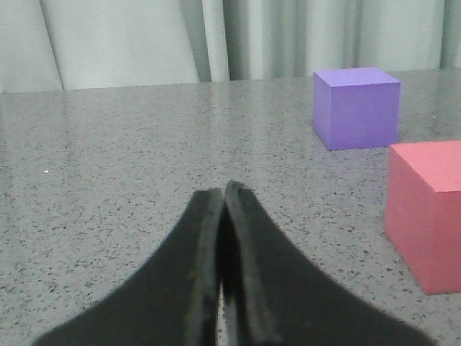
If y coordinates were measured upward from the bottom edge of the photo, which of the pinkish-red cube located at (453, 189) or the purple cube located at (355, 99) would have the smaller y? The pinkish-red cube.
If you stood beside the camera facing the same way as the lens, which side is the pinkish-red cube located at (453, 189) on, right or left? Right.
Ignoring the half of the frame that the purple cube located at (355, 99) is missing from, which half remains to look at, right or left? Right.
